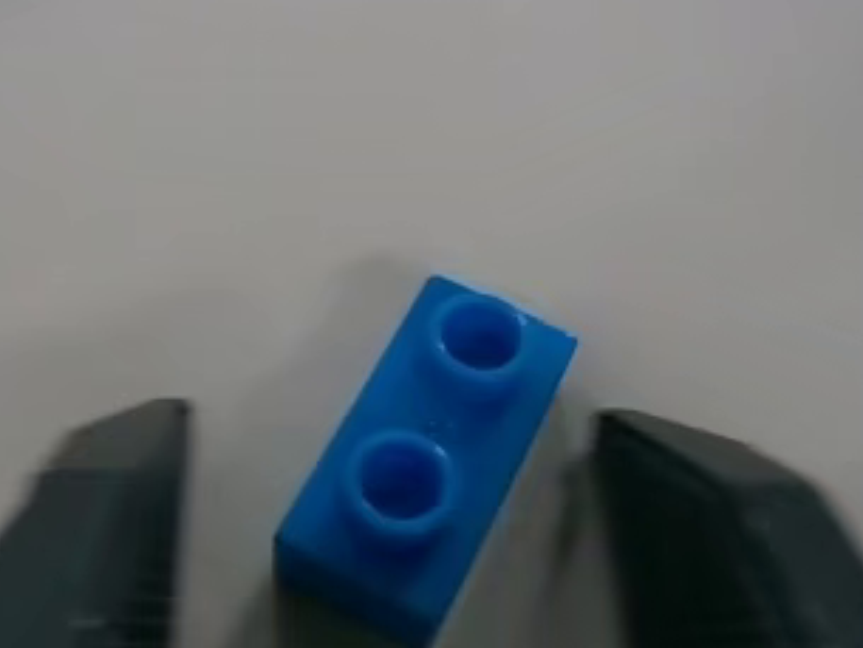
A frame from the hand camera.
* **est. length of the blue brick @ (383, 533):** 30 mm.
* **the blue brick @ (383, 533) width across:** 15 mm.
